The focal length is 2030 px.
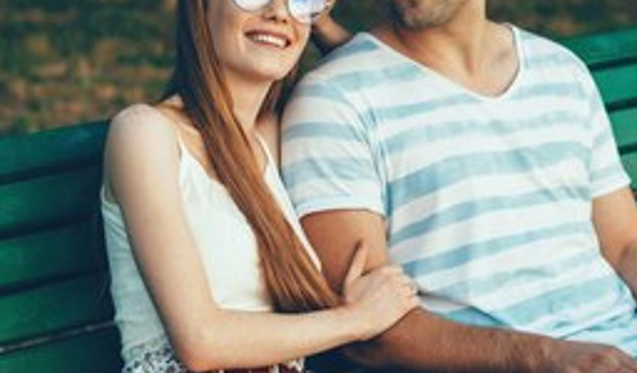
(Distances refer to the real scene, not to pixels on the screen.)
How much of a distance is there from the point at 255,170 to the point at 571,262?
735 millimetres

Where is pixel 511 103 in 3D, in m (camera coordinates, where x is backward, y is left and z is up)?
(-4.00, -0.38, 0.17)

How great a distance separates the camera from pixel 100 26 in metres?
8.84

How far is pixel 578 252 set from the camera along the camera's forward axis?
4.02 meters

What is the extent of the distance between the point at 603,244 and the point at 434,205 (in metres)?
0.56

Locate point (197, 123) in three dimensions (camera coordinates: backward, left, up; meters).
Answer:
(-3.62, 0.21, 0.11)

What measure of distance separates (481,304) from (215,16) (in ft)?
2.45

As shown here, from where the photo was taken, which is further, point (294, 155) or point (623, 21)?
point (623, 21)

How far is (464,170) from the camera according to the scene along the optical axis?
3.89 metres

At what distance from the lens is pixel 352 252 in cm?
376

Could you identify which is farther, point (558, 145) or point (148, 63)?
point (148, 63)

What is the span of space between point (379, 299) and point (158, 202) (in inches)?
19.2

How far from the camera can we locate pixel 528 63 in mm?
4113

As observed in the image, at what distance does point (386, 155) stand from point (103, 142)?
1.76ft

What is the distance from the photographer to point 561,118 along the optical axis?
4095mm

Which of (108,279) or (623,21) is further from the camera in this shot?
(623,21)

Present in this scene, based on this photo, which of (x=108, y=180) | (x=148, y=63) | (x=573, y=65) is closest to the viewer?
(x=108, y=180)

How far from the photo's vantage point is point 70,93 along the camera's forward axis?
7.81m

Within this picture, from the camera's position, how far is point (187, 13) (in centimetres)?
365

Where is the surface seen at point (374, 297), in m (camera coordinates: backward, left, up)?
(-3.69, -0.10, -0.20)

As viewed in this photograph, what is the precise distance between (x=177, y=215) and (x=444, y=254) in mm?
638

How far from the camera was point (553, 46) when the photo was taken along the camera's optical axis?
13.9ft

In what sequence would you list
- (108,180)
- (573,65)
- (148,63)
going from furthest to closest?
(148,63), (573,65), (108,180)
